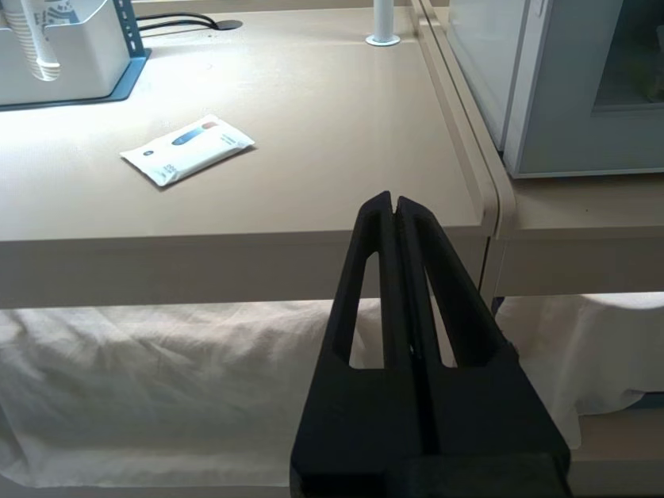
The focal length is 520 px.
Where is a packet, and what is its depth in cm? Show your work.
Position in the image: (174, 155)
Edge pixels: (141, 170), (236, 129)
Size in pixels = sqrt((236 - 141)^2 + (170 - 129)^2) = 103 px
Real size ≈ 12.0 cm
Depth = focal length * real size / size in pixels = 520 * 12.0 / 103 = 60.6 cm
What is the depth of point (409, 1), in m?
0.980
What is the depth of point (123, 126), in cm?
65.6
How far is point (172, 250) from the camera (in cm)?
49.5
